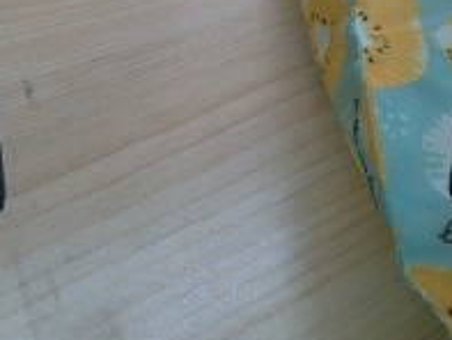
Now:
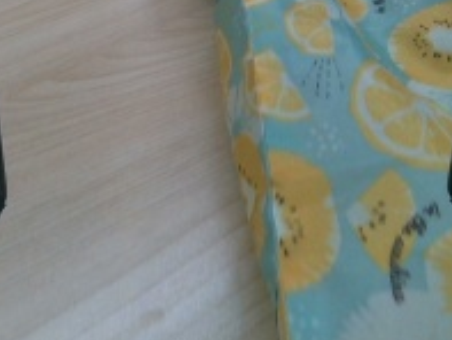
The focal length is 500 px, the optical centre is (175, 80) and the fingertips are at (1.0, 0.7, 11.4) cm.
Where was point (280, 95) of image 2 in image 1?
out of view
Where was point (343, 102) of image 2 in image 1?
out of view
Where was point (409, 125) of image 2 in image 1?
out of view
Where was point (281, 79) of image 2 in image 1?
out of view
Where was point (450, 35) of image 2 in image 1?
out of view
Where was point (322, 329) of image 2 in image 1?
[411, 123]
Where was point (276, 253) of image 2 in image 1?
[360, 59]
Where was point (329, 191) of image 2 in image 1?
[416, 14]
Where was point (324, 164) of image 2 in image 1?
out of view
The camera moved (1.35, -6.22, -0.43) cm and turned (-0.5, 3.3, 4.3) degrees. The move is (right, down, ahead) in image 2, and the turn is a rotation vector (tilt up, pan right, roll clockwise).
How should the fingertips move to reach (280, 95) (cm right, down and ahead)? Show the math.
Same point in image 1: out of view, so can't triangulate
Depth ≈ 17.9 cm
Right of the camera = (x - centre x) · depth / focal length = (280 - 175) · 17.9 / 500 = 3.8 cm
Down from the camera = (y - centre y) · depth / focal length = (95 - 80) · 17.9 / 500 = 0.5 cm
From the fingertips = (right, down, depth) - fingertips = (3.8, 0.5, 17.9) - (1.0, 0.7, 11.4) = (2.8, -0.2, 6.5) cm
Between the fingers? no
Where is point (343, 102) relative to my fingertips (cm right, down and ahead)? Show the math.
Same point in image 1: out of view, so can't triangulate
Depth ≈ 17.4 cm
Right of the camera = (x - centre x) · depth / focal length = (343 - 175) · 17.4 / 500 = 5.8 cm
Down from the camera = (y - centre y) · depth / focal length = (102 - 80) · 17.4 / 500 = 0.8 cm
From the fingertips = (right, down, depth) - fingertips = (5.8, 0.8, 17.4) - (1.0, 0.7, 11.4) = (4.8, 0.1, 6.0) cm
Between the fingers? no
